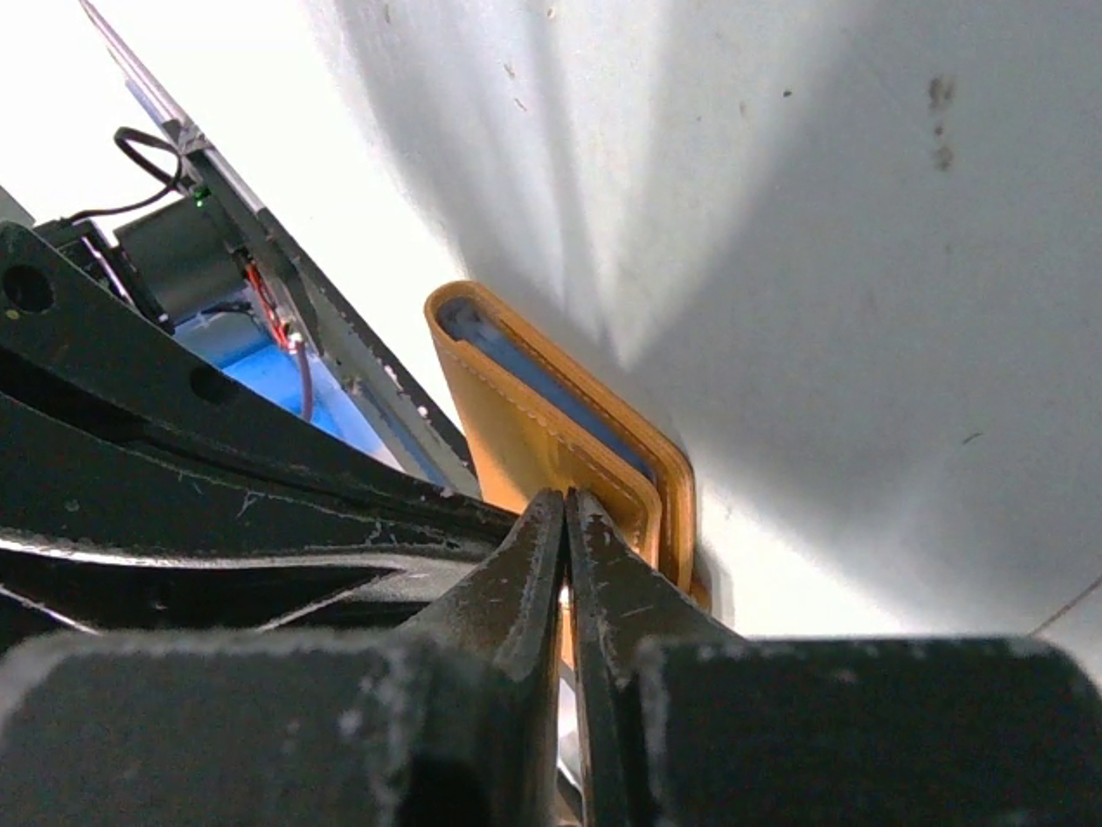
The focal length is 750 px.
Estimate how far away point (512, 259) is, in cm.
14.6
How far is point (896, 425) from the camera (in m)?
0.082
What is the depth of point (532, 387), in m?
0.151
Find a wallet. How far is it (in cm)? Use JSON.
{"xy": [555, 432], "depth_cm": 14.3}
